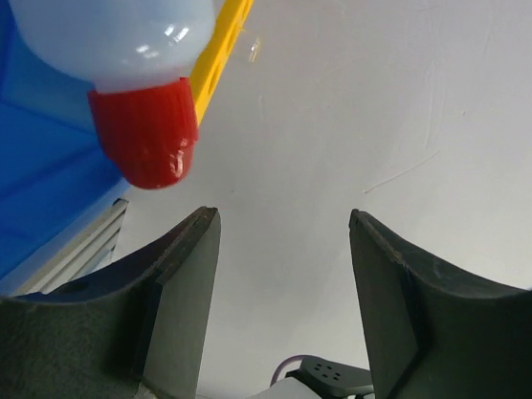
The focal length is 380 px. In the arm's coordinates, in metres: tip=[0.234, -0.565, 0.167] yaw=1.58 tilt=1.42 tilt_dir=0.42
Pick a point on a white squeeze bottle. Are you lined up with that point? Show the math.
White squeeze bottle: pixel (115, 11)
Where the gripper would land if lowered vertically: (91, 155)
Gap right in the picture ~ 0.055 m
Gap up in the picture ~ 0.020 m
Picture right, in the arm's axes = (cos(yaw), sin(yaw)) = (cos(1.58), sin(1.58)) = (-0.009, 1.000)
Picture up, in the arm's axes = (-sin(yaw), cos(yaw)) = (-1.000, -0.009)
Move = gap right * picture right + gap up * picture up = 0.055 * (-0.009, 1.000) + 0.020 * (-1.000, -0.009) = (-0.020, 0.055) m
Goal = tip + move = (0.234, -0.565) + (-0.020, 0.055) = (0.214, -0.510) m
Distance to move = sqrt((-0.020)**2 + 0.055**2) = 0.059 m
Lined up (within 0.02 m)? 0.059 >= 0.02, so no
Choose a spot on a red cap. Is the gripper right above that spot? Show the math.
Red cap: pixel (147, 126)
Where the gripper would land if lowered vertically: (91, 155)
Gap right in the picture ~ 0.026 m
Gap up in the picture ~ 0.018 m
Picture right, in the arm's axes = (cos(yaw), sin(yaw)) = (cos(1.58), sin(1.58)) = (-0.009, 1.000)
Picture up, in the arm's axes = (-sin(yaw), cos(yaw)) = (-1.000, -0.009)
Move = gap right * picture right + gap up * picture up = 0.026 * (-0.009, 1.000) + 0.018 * (-1.000, -0.009) = (-0.018, 0.026) m
Goal = tip + move = (0.234, -0.565) + (-0.018, 0.026) = (0.216, -0.539) m
Distance to move = sqrt((-0.018)**2 + 0.026**2) = 0.032 m
Lined up (within 0.02 m)? 0.032 >= 0.02, so no
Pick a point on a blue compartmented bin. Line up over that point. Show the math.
Blue compartmented bin: pixel (52, 179)
Where the gripper would land if lowered vertically: (91, 155)
Gap right in the picture ~ -0.002 m
Gap up in the picture ~ 0.019 m, after correcting for the viewing angle (in raw pixels, the point is below the landing spot)
Picture right, in the arm's axes = (cos(yaw), sin(yaw)) = (cos(1.58), sin(1.58)) = (-0.009, 1.000)
Picture up, in the arm's axes = (-sin(yaw), cos(yaw)) = (-1.000, -0.009)
Move = gap right * picture right + gap up * picture up = -0.002 * (-0.009, 1.000) + 0.019 * (-1.000, -0.009) = (-0.019, -0.002) m
Goal = tip + move = (0.234, -0.565) + (-0.019, -0.002) = (0.215, -0.567) m
Distance to move = sqrt((-0.019)**2 + (-0.002)**2) = 0.019 m
Already lined up (within 0.02 m)? 0.019 < 0.02, so yes
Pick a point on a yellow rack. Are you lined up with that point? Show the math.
Yellow rack: pixel (210, 63)
Where the gripper would land if lowered vertically: (91, 155)
Gap right in the picture ~ 0.026 m
Gap up in the picture ~ -0.094 m, after correcting for the viewing angle (in raw pixels, the point is above the landing spot)
Picture right, in the arm's axes = (cos(yaw), sin(yaw)) = (cos(1.58), sin(1.58)) = (-0.009, 1.000)
Picture up, in the arm's axes = (-sin(yaw), cos(yaw)) = (-1.000, -0.009)
Move = gap right * picture right + gap up * picture up = 0.026 * (-0.009, 1.000) + (-0.094) * (-1.000, -0.009) = (0.094, 0.027) m
Goal = tip + move = (0.234, -0.565) + (0.094, 0.027) = (0.328, -0.538) m
Distance to move = sqrt(0.094**2 + 0.027**2) = 0.098 m
Lined up (within 0.02 m)? 0.098 >= 0.02, so no
